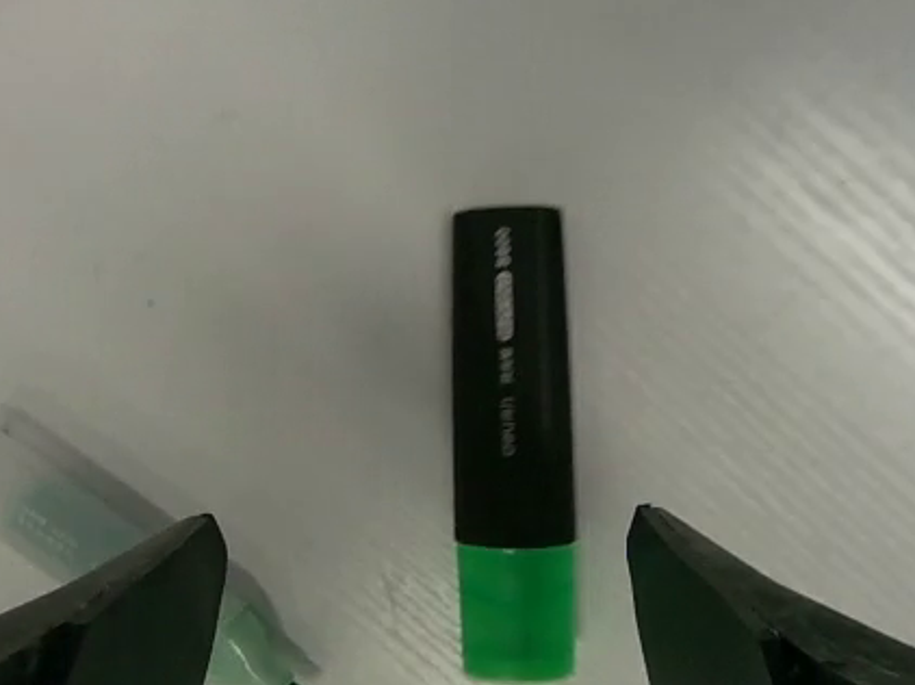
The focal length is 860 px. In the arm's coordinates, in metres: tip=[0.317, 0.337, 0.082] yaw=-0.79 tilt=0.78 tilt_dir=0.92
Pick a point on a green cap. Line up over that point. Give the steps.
Green cap: at (517, 590)
Spot straight below the gripper: (458, 485)
Gap right in the picture ~ 0.013 m
Gap up in the picture ~ -0.023 m
Picture right, in the arm's axes = (cos(yaw), sin(yaw)) = (cos(-0.79), sin(-0.79)) = (0.704, -0.710)
Picture up, in the arm's axes = (-sin(yaw), cos(yaw)) = (0.710, 0.704)
Move = gap right * picture right + gap up * picture up = 0.013 * (0.704, -0.710) + (-0.023) * (0.710, 0.704) = (-0.007, -0.025) m
Goal = tip + move = (0.317, 0.337) + (-0.007, -0.025) = (0.310, 0.312) m
Length of the move = sqrt((-0.007)**2 + (-0.025)**2) = 0.026 m
Lined up before the move (within 0.02 m)? 0.026 >= 0.02, so no
